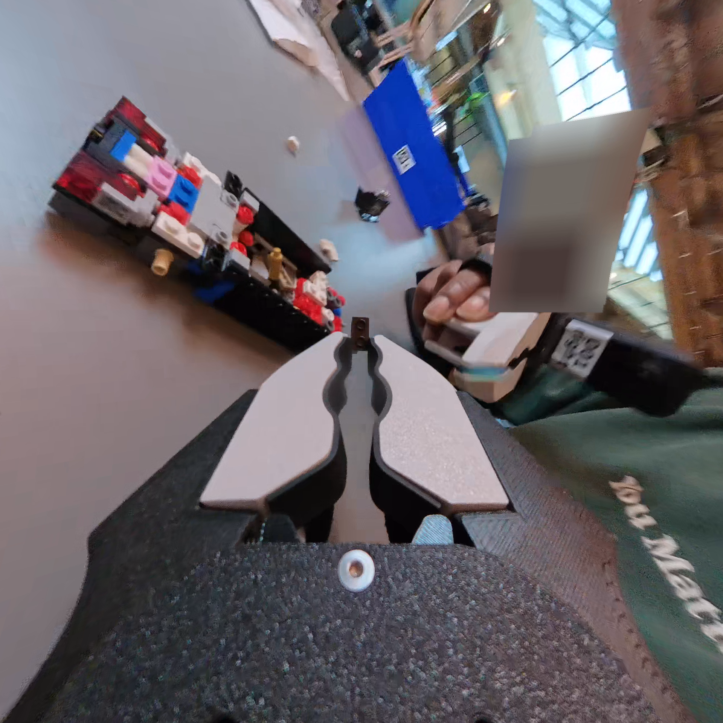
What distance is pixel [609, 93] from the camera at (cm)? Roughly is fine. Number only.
437

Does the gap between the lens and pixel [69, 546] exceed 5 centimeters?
Yes.

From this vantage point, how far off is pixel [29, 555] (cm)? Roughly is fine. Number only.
7

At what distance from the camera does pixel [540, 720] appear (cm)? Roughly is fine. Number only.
4

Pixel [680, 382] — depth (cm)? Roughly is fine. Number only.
18

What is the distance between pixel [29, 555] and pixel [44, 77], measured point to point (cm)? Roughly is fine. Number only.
16

